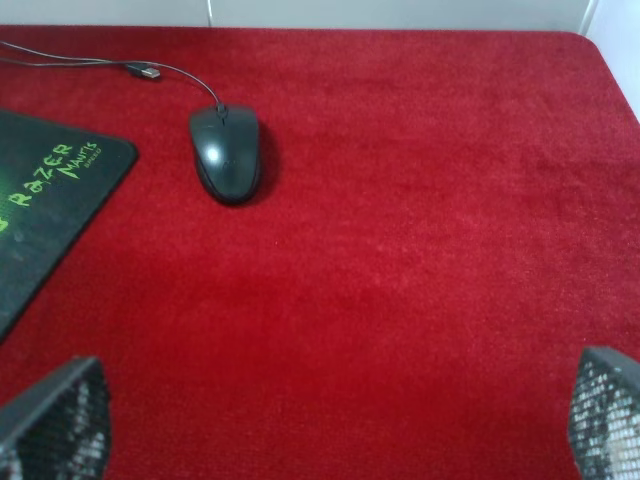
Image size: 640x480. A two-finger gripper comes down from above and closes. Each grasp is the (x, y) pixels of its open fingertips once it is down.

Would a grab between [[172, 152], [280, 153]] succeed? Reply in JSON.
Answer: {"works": true}

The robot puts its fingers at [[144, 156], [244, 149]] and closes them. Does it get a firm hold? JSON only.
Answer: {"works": false, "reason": "finger_hits_object"}

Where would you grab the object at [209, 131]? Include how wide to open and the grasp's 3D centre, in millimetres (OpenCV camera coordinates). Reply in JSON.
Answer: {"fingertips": [[179, 158], [273, 151]], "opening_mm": 78, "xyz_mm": [-80, -72, 509]}

